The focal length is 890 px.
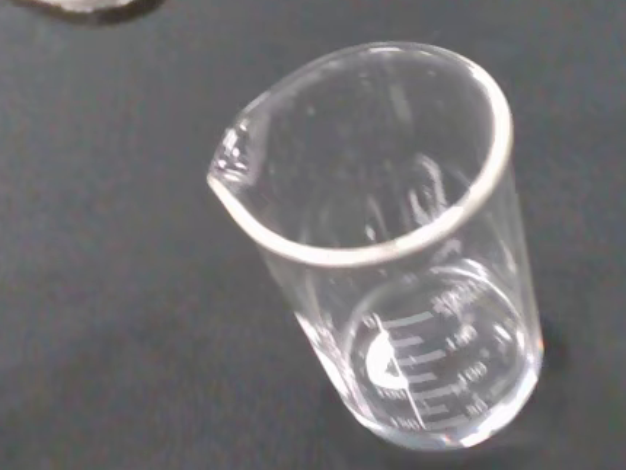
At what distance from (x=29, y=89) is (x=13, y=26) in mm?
59

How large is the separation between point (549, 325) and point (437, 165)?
76 mm

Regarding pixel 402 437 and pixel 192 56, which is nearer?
pixel 402 437

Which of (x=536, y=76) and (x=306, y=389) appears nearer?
(x=306, y=389)

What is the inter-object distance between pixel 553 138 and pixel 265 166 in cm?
13.7

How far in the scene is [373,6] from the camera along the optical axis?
398mm

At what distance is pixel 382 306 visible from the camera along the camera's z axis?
0.201 m

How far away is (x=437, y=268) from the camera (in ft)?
0.632

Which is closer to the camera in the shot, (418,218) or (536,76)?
(418,218)

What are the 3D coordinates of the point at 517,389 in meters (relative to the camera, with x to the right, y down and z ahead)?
(0.058, 0.044, 0.248)

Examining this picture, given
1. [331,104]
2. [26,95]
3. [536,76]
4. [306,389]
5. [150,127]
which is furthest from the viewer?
[26,95]

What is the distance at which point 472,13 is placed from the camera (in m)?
0.376

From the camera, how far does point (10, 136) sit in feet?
1.361

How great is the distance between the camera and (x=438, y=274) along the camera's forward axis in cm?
19.4

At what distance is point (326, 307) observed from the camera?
0.680ft

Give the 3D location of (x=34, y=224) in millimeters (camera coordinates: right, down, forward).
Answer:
(-115, -4, 372)

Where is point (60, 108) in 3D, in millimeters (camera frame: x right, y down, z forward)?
(-116, -58, 418)

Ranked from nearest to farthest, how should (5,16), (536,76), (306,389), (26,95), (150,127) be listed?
1. (306,389)
2. (536,76)
3. (150,127)
4. (26,95)
5. (5,16)

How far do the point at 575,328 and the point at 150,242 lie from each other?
0.538 feet

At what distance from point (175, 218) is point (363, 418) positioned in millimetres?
130

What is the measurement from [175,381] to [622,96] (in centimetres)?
18.9

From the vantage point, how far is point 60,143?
40.1 centimetres

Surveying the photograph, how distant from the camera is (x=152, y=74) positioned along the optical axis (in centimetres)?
41.4
